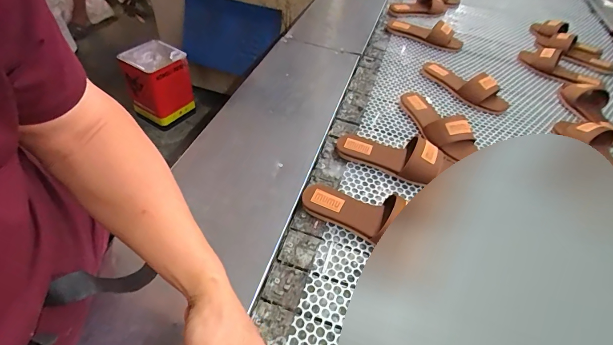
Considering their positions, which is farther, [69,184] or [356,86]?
[356,86]

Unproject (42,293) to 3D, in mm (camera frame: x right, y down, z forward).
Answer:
(-200, 92, 263)

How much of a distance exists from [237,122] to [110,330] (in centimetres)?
46.2

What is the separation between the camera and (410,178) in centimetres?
69.8

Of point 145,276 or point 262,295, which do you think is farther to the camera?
point 262,295

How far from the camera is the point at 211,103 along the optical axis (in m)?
2.106

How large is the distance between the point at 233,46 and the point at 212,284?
1625 millimetres

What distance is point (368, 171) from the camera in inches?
28.27

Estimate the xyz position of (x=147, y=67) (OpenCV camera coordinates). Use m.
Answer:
(-0.754, -0.500, 1.652)

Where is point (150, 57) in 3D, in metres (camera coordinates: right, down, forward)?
(-0.760, -0.561, 1.695)

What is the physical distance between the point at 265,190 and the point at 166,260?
0.290 metres

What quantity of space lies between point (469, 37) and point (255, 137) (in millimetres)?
1014

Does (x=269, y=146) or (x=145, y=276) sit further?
(x=269, y=146)

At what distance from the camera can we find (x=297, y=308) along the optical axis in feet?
1.663

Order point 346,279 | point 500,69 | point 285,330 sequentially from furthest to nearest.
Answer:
point 500,69 > point 346,279 > point 285,330

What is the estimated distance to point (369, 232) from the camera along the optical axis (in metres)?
0.581

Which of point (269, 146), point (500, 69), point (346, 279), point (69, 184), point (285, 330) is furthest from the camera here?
point (500, 69)

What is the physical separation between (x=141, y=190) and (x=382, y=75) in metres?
0.826

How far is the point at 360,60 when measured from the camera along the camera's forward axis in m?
1.036

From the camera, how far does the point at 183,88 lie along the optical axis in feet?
5.829

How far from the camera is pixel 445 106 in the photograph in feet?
3.064

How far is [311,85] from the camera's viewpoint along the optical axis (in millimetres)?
907

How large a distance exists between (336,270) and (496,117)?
63.3cm
